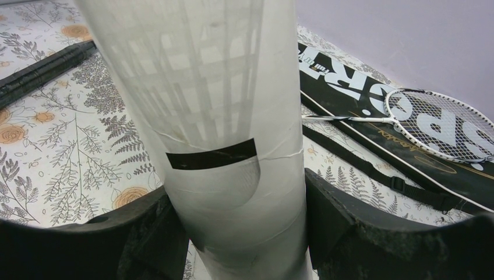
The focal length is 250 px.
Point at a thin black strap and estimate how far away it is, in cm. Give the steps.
Position in the image: (441, 200)
Endpoints: (314, 141), (454, 207)
Size in the image = √((454 − 314)² + (207 − 141)²) = 155 px
True size ≈ 22.3 cm
Depth = focal length × true size ÷ size in the image = 250 × 22.3 ÷ 155 = 36.0 cm
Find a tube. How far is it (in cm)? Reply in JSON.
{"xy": [200, 55], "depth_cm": 5.9}
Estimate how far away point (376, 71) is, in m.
0.596
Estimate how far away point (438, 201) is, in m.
0.361
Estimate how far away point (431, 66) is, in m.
0.543
